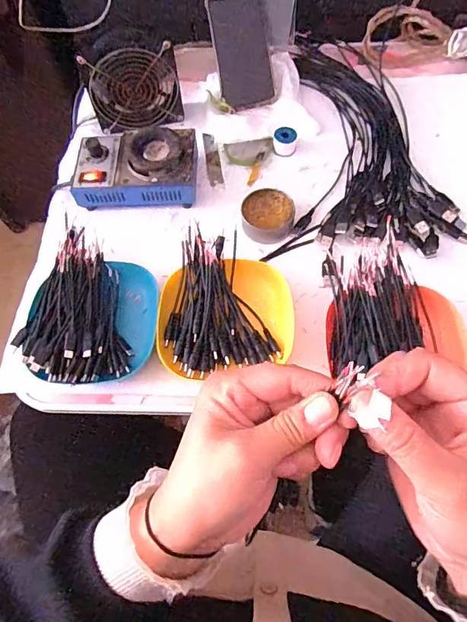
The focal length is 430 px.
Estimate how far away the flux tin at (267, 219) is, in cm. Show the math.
Endpoints: (267, 188), (267, 244)
Physical size: about 6.8 cm
Size in pixels = 244 - 188 = 56 px
Depth = focal length * physical size / size in pixels = 430 * 6.8 / 56 = 52.2 cm
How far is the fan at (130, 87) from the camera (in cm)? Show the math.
Endpoints: (121, 30), (138, 128)
Physical size: about 13.2 cm
Size in pixels = sqrt((138 - 121)^2 + (128 - 30)^2) = 99 px
Depth = focal length * physical size / size in pixels = 430 * 13.2 / 99 = 57.3 cm
